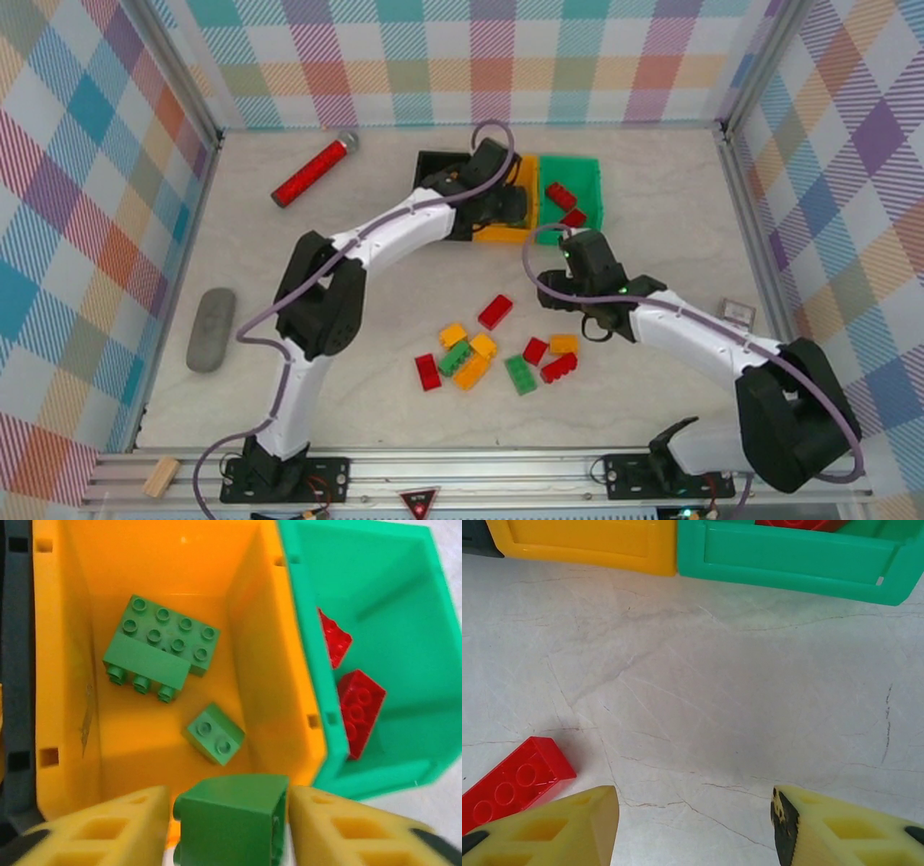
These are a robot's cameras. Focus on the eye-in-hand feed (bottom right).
what sideways move puts the gripper in line with the red lego at (512,783) in centimetres? Reply in plain English.
Answer: Roughly 10.2 centimeters to the left for the red lego at (512,783).
